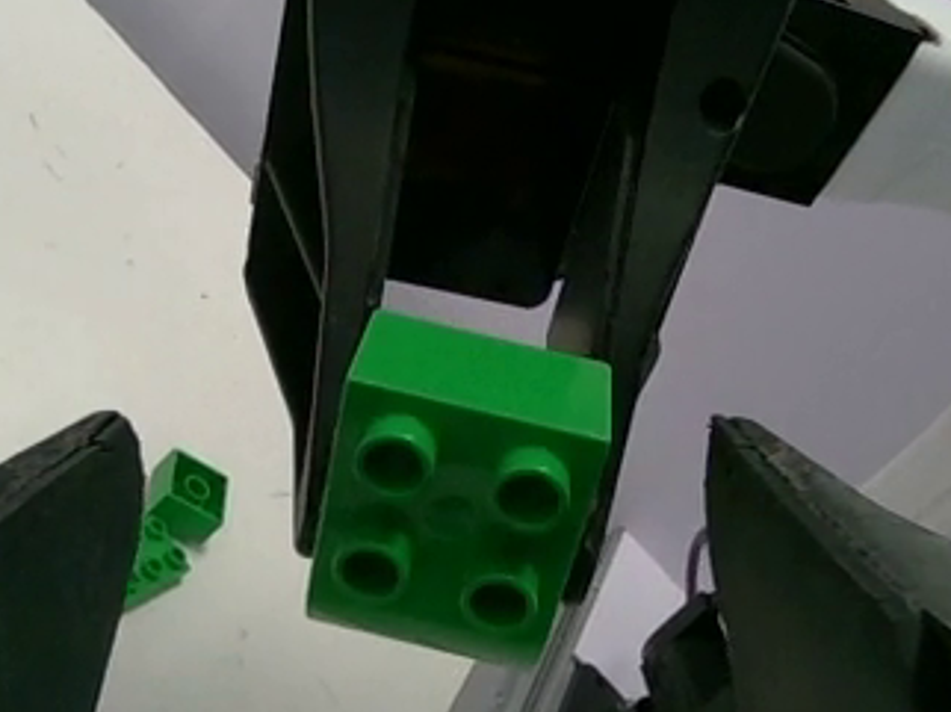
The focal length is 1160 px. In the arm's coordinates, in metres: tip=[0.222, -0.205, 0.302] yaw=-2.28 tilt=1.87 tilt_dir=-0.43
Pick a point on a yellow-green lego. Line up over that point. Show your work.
Yellow-green lego: at (471, 432)
Going straight down, the gripper lands at: (417, 439)
Offset right in the picture ≈ -0.001 m
Offset up in the picture ≈ -0.011 m
Picture right, in the arm's axes = (cos(yaw), sin(yaw)) = (cos(-2.28), sin(-2.28)) = (-0.651, -0.759)
Picture up, in the arm's axes = (-sin(yaw), cos(yaw)) = (0.759, -0.651)
Move = offset right × picture right + offset up × picture up = -0.001 × (-0.651, -0.759) + (-0.011) × (0.759, -0.651) = (-0.008, 0.008) m
Target = tip + move = (0.222, -0.205) + (-0.008, 0.008) = (0.214, -0.197) m
Distance to move = √((-0.008)² + 0.008²) = 0.011 m
Lined up to begin with (within 0.02 m)? 0.011 < 0.02, so yes
